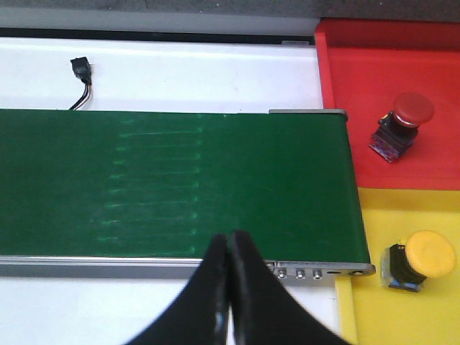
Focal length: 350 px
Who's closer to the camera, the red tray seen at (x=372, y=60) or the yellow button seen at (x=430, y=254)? yellow button
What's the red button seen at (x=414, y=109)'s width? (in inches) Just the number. 1.4
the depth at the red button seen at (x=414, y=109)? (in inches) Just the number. 13.7
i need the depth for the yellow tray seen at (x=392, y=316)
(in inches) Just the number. 12.8
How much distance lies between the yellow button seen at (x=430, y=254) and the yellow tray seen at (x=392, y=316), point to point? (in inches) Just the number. 3.3
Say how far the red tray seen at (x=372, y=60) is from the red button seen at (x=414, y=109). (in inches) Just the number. 6.4
